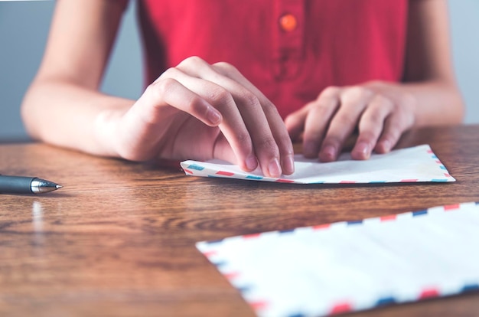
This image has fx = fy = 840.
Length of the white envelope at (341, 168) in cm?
21.0 centimeters

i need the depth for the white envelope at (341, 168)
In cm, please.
69.7 centimeters

